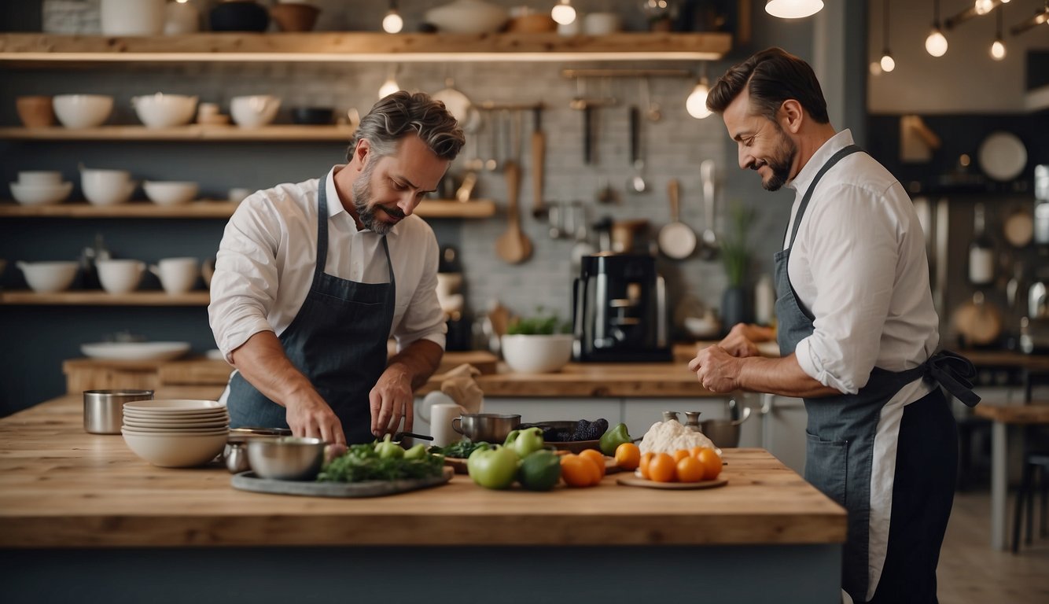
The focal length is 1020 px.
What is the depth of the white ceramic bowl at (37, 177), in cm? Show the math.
Edges: (17, 177), (63, 177)
True span ≈ 24.3 cm
Apparent span = 63 - 17 = 46 px
Depth = focal length * true span / apparent span = 1020 * 24.3 / 46 = 538.8 cm
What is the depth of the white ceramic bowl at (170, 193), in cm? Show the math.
Edges: (143, 190), (198, 190)
True span ≈ 29.4 cm
Apparent span = 198 - 143 = 55 px
Depth = focal length * true span / apparent span = 1020 * 29.4 / 55 = 545.2 cm
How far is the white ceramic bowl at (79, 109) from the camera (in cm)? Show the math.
Edges: (52, 105), (113, 105)
True span ≈ 32.4 cm
Apparent span = 113 - 52 = 61 px
Depth = focal length * true span / apparent span = 1020 * 32.4 / 61 = 541.8 cm
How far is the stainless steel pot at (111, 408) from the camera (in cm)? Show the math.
Edges: (83, 398), (153, 397)
True span ≈ 19.7 cm
Apparent span = sqrt((153 - 83)^2 + (398 - 397)^2) = 70 px
Depth = focal length * true span / apparent span = 1020 * 19.7 / 70 = 287.1 cm
